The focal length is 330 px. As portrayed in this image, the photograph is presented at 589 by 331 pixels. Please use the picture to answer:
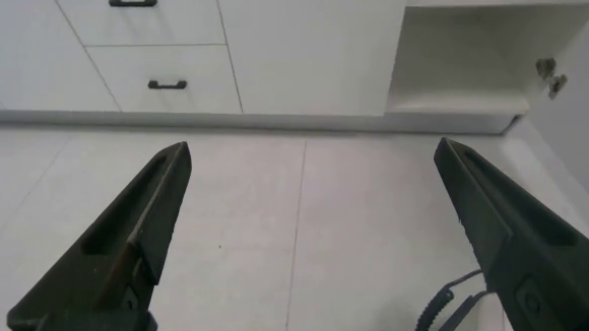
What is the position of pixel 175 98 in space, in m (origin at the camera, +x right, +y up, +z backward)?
(-0.342, 0.188, -0.959)

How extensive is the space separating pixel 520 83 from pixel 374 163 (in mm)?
464

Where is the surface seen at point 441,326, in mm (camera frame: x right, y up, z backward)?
(294, -324, -676)

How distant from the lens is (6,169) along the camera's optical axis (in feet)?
3.368

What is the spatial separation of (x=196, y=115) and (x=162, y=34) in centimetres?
30.1

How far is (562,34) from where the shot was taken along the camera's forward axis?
2.595 ft

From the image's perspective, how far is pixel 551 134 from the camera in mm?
832

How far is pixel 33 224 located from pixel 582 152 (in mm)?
1362

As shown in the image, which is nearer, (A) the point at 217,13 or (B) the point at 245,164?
(A) the point at 217,13

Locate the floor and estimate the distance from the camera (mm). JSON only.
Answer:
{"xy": [302, 233], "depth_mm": 838}

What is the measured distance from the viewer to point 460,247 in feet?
2.608

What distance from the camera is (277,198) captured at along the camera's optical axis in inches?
35.80

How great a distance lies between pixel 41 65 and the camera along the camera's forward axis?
2.988ft

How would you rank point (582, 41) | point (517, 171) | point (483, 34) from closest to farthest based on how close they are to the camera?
1. point (582, 41)
2. point (517, 171)
3. point (483, 34)

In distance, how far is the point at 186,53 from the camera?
83.8 cm

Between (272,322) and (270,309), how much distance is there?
28 mm

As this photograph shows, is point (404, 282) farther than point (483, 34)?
No

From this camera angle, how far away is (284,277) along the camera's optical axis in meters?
0.767
